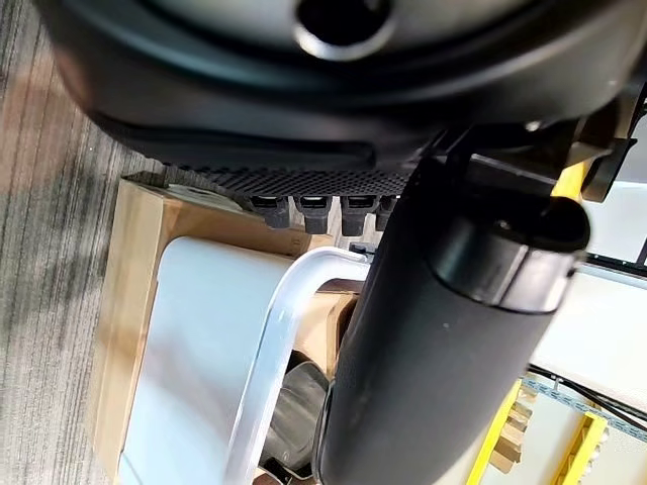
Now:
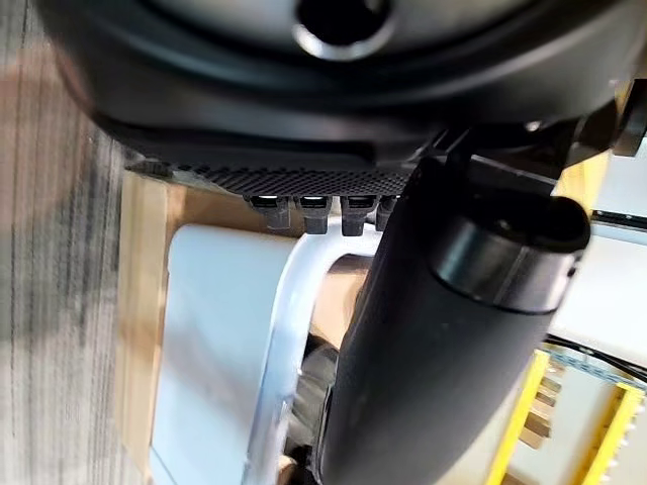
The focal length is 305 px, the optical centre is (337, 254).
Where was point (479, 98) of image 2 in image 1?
on the gripper
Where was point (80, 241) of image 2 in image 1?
[70, 245]
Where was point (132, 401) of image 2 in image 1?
[106, 407]
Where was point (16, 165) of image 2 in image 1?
[15, 168]
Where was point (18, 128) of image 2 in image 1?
[21, 134]
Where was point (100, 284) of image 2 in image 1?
[85, 288]
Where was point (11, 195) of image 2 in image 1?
[7, 196]
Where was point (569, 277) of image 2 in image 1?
on the gripper
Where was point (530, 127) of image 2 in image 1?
on the gripper
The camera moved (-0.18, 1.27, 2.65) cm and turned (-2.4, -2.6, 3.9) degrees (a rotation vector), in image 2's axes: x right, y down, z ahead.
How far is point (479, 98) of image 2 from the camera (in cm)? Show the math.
In image 1: it moves with the camera, so can't triangulate
Depth by eye ≈ 4.5 cm
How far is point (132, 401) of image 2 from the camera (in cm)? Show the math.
In image 1: (106, 407)
Lens distortion: small
With the camera's turn undone = (106, 407) rotated by (2.4, 2.6, -3.9) degrees = (141, 401)
Shift in x = 141 - 132 = 9 px, too small to triangulate
Depth by eye ≈ 58.3 cm
